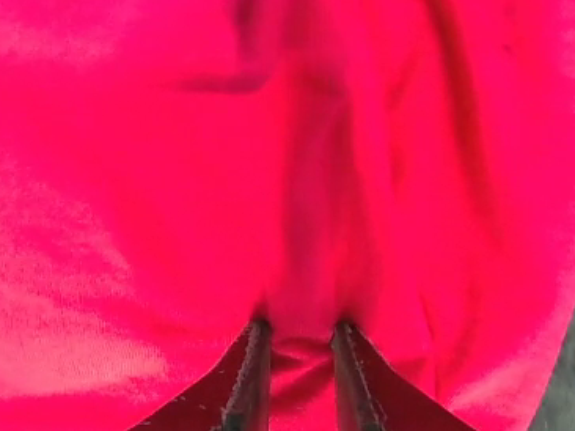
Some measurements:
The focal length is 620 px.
Q: What is the distance between the camera and the spot at pixel (x=275, y=257)?
a) 13 mm
b) 62 mm
c) 28 mm
d) 135 mm
A: d)
Q: Need depth of the spot at pixel (x=156, y=309) from the camera.
a) 141 mm
b) 256 mm
c) 43 mm
d) 78 mm
A: a)
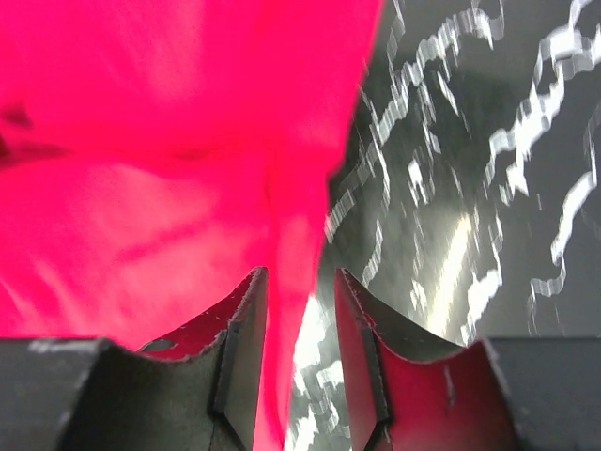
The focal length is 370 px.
Q: What is the distance between the camera and the spot at pixel (x=372, y=389)?
a) 16 mm
b) 34 mm
c) 72 mm
d) 151 mm
A: c)
Q: Need depth of the spot at pixel (x=241, y=425) from the camera.
a) 50 mm
b) 90 mm
A: b)
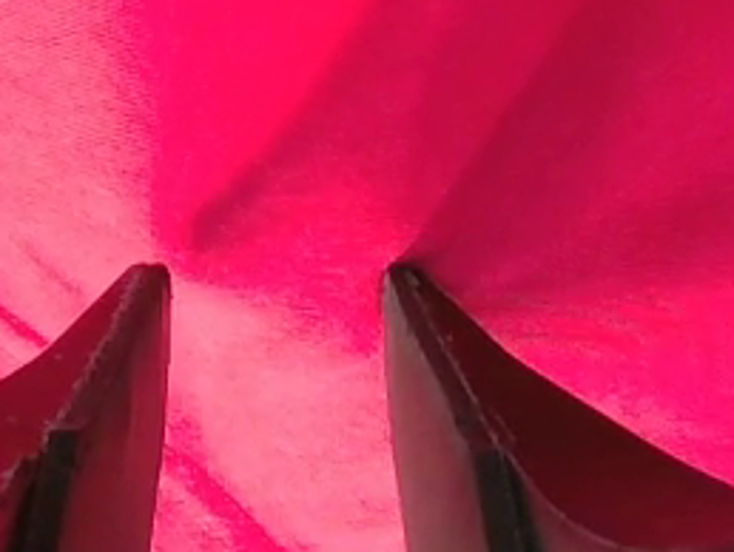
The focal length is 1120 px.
Q: What is the distance between the camera and the spot at pixel (x=83, y=98)?
a) 29 mm
b) 136 mm
c) 62 mm
A: b)
Q: Need depth of the spot at pixel (x=667, y=303) from the camera.
a) 135 mm
b) 75 mm
A: a)
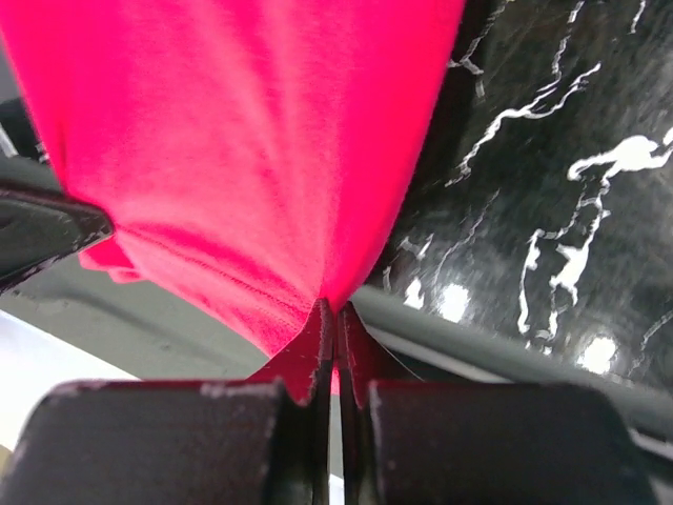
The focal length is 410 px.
Q: What is the distance between the camera and the spot at pixel (x=522, y=75)?
a) 57 mm
b) 15 mm
c) 110 mm
d) 30 mm
A: c)
Q: Need depth of the spot at pixel (x=611, y=213) from the camera.
a) 238 mm
b) 120 mm
A: b)
